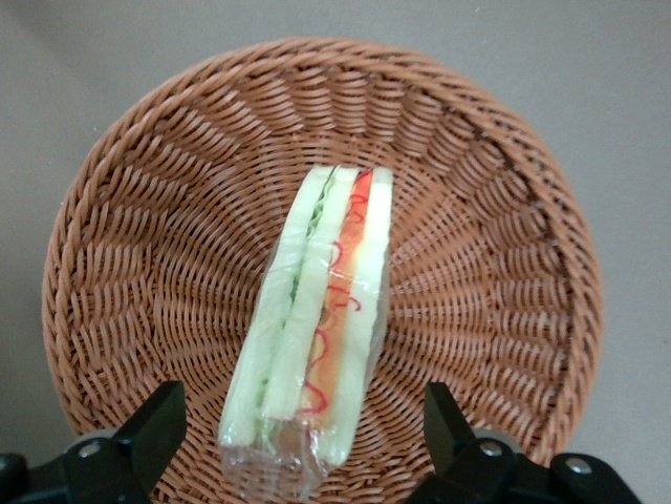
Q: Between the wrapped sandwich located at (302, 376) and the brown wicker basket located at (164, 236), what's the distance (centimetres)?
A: 14.7 centimeters
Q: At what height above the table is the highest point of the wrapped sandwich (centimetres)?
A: 12.7 centimeters
